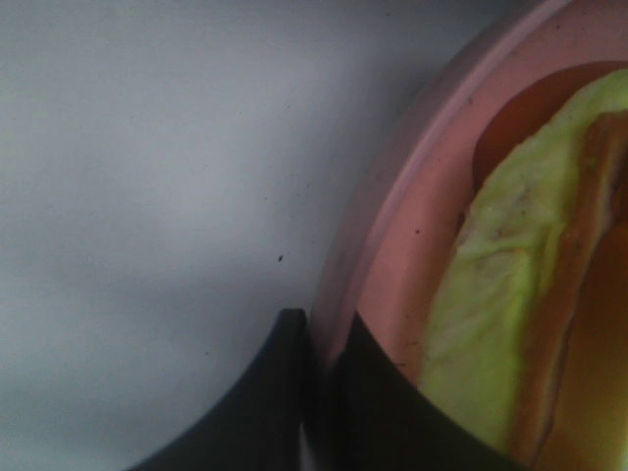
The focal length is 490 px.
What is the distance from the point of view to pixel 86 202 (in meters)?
0.179

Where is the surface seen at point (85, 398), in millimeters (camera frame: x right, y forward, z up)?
(-91, 197, -73)

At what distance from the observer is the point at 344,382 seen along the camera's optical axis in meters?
0.085

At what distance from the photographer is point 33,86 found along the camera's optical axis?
16.4 centimetres

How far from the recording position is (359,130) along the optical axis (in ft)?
0.719

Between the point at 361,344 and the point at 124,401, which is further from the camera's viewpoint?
the point at 124,401

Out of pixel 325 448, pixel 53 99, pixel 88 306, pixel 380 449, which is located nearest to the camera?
pixel 380 449

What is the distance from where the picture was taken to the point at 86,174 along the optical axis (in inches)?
6.96

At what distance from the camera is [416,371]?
0.403 feet

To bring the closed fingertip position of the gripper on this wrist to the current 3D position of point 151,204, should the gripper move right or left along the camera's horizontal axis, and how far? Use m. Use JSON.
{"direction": "left", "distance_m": 0.062}

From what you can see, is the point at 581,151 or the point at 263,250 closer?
the point at 581,151

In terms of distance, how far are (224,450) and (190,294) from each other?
5.77 inches

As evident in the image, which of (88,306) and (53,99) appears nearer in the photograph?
(53,99)

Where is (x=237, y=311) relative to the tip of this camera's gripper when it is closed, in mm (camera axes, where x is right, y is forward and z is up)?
(-33, 95, -11)

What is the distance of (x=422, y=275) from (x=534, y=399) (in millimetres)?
38

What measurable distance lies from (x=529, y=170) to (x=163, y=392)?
0.172m

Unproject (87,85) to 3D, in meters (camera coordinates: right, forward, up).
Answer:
(-0.078, 0.171, 0.045)

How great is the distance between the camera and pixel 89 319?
7.47 inches

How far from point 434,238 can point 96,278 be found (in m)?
0.132

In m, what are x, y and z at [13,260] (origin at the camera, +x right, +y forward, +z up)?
(-0.105, 0.173, -0.015)

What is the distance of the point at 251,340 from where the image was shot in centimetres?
22.2

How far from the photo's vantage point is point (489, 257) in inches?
4.66

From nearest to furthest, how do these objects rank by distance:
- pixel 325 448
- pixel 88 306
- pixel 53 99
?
pixel 325 448
pixel 53 99
pixel 88 306

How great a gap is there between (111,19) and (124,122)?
35mm

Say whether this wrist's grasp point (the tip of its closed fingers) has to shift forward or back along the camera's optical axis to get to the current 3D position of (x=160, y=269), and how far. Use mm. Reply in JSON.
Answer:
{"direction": "forward", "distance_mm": 76}

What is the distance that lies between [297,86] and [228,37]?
0.033 m

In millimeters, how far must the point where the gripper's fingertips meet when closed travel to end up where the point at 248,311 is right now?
103
